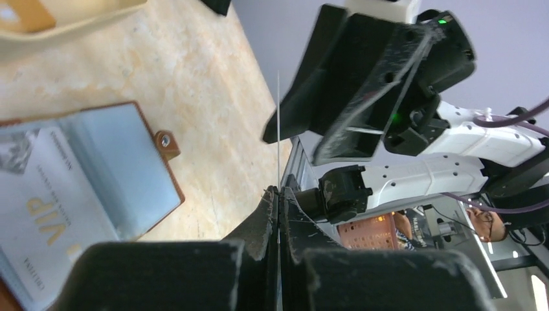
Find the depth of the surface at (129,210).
Around 0.201 m

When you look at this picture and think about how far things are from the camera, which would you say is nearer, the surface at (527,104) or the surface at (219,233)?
The surface at (219,233)

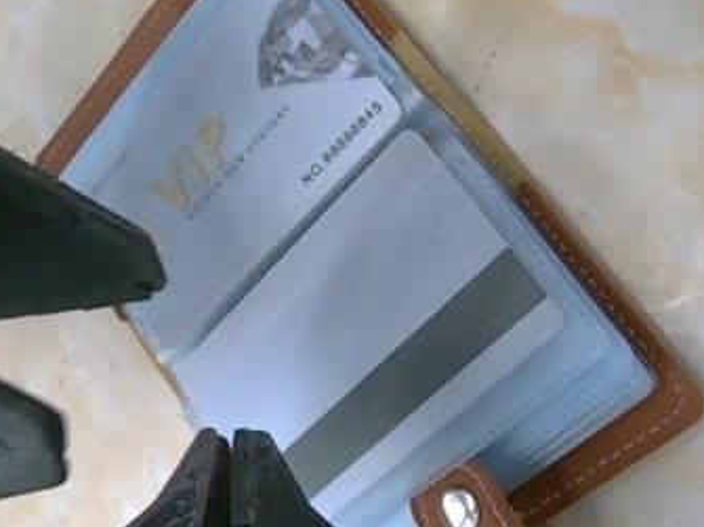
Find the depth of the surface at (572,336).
Around 0.175 m

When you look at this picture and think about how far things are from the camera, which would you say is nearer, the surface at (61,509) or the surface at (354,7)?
The surface at (354,7)

